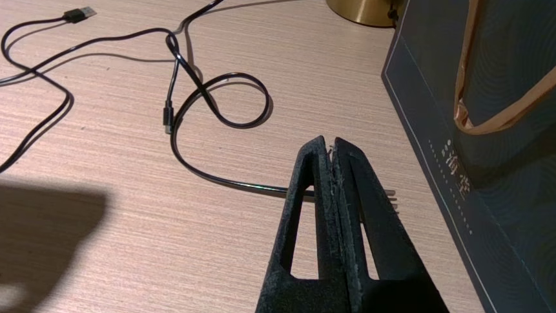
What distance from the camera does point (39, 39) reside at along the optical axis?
43.1 centimetres

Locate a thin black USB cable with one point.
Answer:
(35, 68)

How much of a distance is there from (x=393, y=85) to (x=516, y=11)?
171 millimetres

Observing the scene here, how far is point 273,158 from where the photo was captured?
346 millimetres

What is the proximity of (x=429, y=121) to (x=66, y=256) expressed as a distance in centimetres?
28.4

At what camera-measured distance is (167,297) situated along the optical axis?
265mm

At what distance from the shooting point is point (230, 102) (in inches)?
15.23

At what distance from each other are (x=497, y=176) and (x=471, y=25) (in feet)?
0.306

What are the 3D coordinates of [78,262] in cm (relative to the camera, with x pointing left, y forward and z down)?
(13.2, 27.8, 7.1)

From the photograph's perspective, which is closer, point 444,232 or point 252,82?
point 444,232

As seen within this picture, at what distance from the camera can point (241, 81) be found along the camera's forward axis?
1.334 feet

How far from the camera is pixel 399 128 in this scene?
37.8cm

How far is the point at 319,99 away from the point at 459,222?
0.169 metres

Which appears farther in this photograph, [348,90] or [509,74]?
[348,90]

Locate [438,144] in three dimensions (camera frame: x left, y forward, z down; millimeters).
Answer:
(-125, 320, -9)

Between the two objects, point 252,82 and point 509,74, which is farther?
point 252,82

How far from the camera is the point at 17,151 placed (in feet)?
1.100

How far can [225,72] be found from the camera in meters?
0.414
